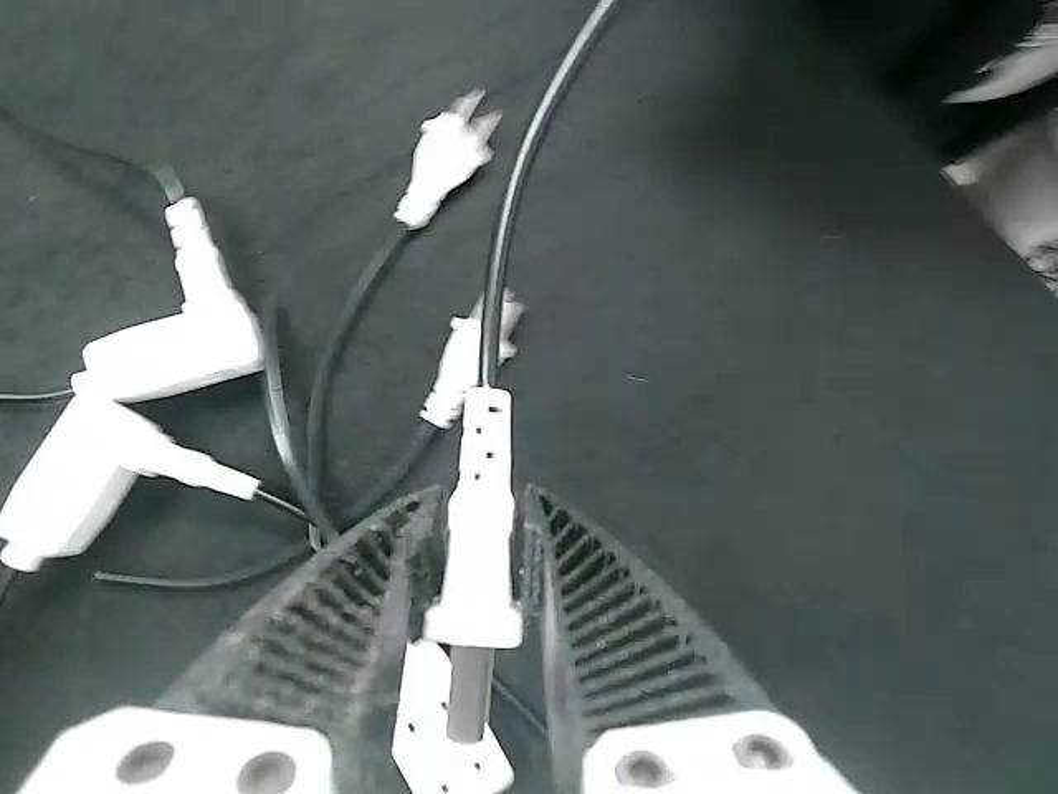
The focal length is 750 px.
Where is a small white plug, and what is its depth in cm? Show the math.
Position in the image: (453, 149)
Endpoints: (421, 137), (465, 179)
Span in the image = sqrt((465 - 421)^2 + (179 - 137)^2) = 61 px
True span ≈ 2.3 cm
Distance = focal length * true span / span in the image = 750 * 2.3 / 61 = 28.3 cm
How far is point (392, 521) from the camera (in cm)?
11.6
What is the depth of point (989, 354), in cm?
30.8
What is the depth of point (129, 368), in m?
0.234
